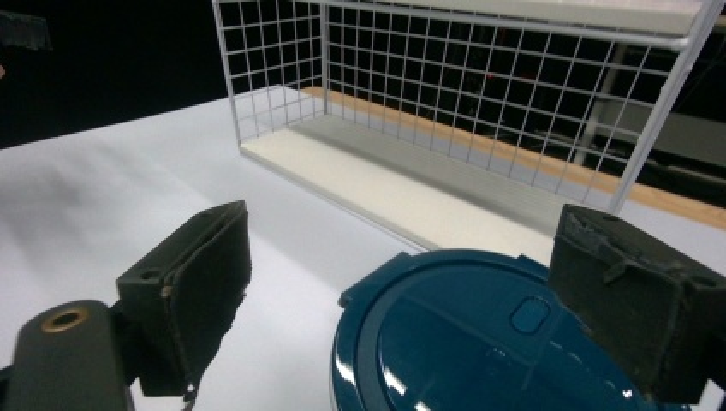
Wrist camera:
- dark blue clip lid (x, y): (463, 343)
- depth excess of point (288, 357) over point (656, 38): 0.066 m
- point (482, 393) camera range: 0.150 m
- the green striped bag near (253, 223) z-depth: not found
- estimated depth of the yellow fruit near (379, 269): not found
